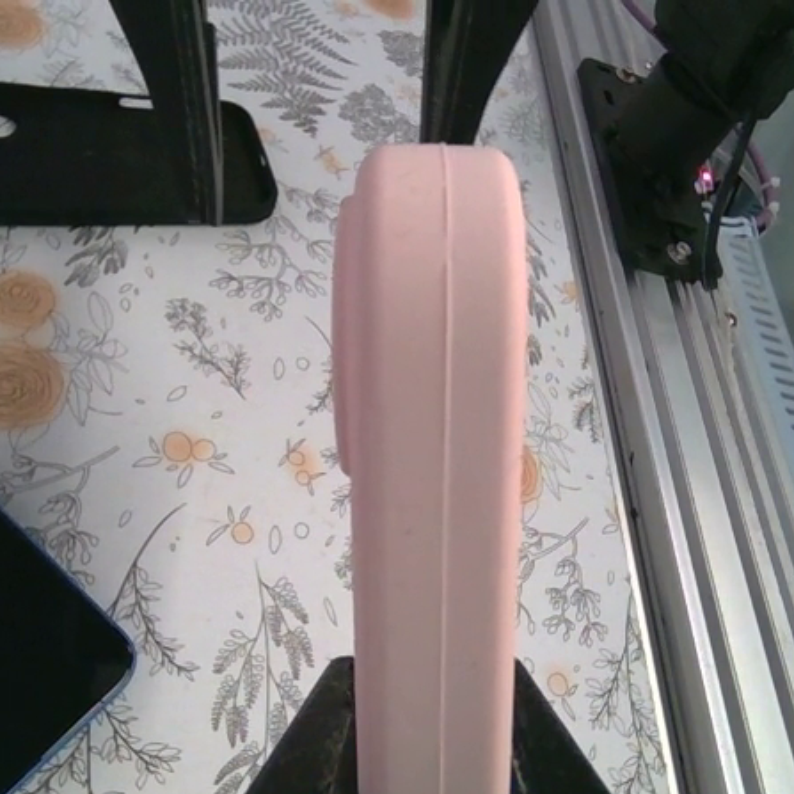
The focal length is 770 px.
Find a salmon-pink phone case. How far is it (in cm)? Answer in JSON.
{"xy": [432, 279], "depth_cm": 5.2}
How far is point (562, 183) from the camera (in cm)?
48.5
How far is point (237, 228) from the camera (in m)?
0.364
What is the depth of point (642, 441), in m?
0.387
